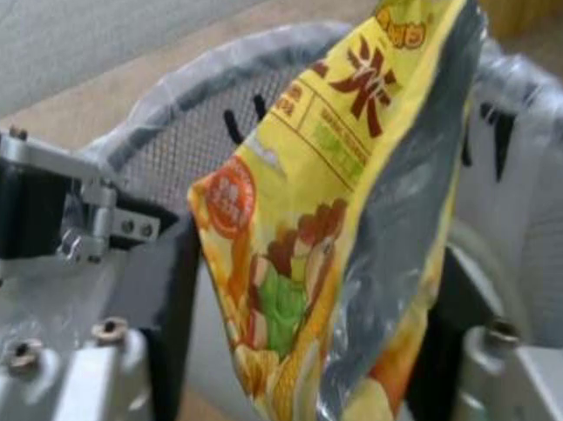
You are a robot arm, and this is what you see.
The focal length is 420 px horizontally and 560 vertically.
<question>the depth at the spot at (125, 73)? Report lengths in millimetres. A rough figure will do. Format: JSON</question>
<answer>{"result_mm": 1090}</answer>
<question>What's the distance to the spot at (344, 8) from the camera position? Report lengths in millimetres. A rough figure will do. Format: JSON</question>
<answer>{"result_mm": 1199}</answer>
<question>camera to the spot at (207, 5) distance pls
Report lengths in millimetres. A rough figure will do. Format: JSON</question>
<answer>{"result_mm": 1355}</answer>
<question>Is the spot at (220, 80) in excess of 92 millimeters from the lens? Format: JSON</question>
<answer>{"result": true}</answer>
